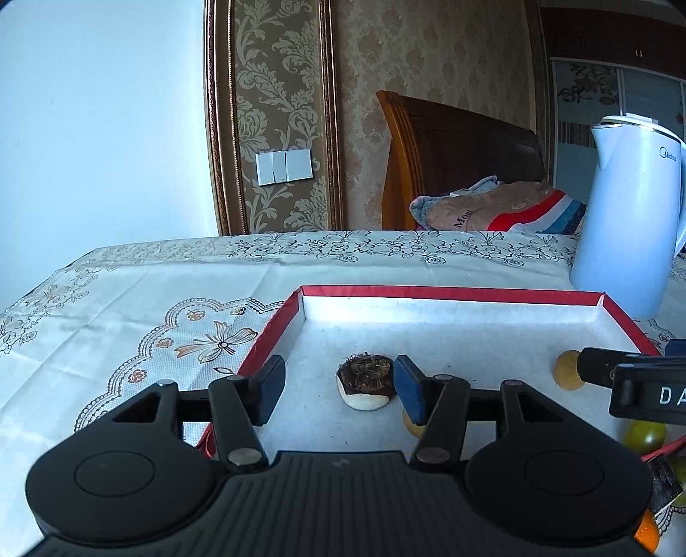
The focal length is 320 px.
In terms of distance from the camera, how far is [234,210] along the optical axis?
811mm

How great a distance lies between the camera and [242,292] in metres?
0.368

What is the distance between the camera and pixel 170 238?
30.73 inches

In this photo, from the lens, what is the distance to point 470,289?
11.05 inches

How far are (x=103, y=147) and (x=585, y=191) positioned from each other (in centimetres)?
389.3

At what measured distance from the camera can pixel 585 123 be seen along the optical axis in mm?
2339

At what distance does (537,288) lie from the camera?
346 millimetres

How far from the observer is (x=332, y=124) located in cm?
91.9

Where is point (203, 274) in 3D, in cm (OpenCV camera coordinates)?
(-19.0, -1.5, 42.0)

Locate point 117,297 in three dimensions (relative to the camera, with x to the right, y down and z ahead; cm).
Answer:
(-30.6, 1.7, 36.7)

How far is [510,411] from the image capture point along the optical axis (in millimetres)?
73

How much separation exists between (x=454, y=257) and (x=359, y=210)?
2.512 feet

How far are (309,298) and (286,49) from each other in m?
0.832

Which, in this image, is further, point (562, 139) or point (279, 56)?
point (562, 139)

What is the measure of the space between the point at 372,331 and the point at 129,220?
76.1 centimetres

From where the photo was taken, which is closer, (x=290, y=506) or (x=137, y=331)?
(x=290, y=506)

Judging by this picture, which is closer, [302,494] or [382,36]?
[302,494]
